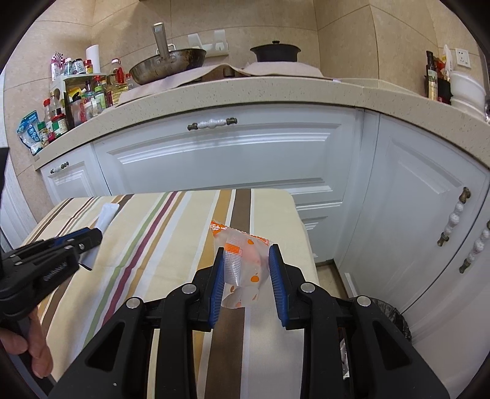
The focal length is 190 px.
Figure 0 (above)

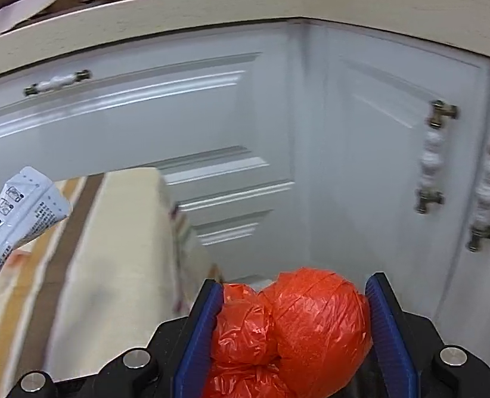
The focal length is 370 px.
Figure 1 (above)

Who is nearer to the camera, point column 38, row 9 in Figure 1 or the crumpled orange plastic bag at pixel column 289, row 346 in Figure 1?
the crumpled orange plastic bag at pixel column 289, row 346 in Figure 1
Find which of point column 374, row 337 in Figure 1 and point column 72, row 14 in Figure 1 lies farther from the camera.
point column 72, row 14 in Figure 1
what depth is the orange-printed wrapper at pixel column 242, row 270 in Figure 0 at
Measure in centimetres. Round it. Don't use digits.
twelve centimetres
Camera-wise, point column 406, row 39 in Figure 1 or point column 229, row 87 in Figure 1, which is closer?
point column 406, row 39 in Figure 1
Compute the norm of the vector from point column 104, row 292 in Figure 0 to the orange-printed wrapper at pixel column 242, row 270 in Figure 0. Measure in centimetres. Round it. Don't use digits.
twenty-one centimetres
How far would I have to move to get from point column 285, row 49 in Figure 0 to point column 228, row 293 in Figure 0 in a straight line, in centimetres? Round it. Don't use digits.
seventy-five centimetres
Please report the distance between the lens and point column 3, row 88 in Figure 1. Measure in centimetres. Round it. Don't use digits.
forty-nine centimetres
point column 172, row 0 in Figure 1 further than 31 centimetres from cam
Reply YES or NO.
YES
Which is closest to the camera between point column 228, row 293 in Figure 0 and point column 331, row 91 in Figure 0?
point column 228, row 293 in Figure 0
